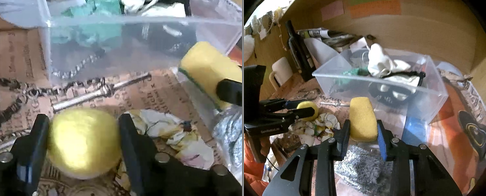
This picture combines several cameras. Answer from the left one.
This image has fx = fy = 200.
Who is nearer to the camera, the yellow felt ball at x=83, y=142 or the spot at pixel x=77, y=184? the yellow felt ball at x=83, y=142
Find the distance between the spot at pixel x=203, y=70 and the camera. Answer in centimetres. 16.4 centimetres
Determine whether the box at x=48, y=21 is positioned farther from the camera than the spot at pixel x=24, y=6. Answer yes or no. no
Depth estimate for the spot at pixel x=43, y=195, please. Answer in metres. 0.115 metres
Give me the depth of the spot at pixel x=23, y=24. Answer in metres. 0.196 metres
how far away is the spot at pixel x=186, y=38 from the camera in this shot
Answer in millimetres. 189 millimetres
